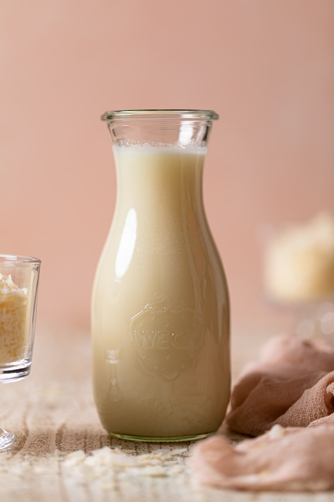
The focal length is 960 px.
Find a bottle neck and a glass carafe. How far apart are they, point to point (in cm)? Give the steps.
Bottle neck: pixel (160, 178), depth ≈ 54.3 cm
Glass carafe: pixel (159, 285), depth ≈ 53.5 cm
Gap across the image ≈ 6.1 cm
Depth gap = 54.3 - 53.5 = 0.8 cm
Straight-line distance = √(gap across the image² + depth gap²) = √(6.1² + 0.8²) = 6.2 cm
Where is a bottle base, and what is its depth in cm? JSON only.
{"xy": [161, 439], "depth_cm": 53.7}
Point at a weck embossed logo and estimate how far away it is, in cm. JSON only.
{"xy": [166, 337], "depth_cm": 53.1}
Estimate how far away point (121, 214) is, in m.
0.557
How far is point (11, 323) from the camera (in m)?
0.516
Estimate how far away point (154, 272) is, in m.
0.537
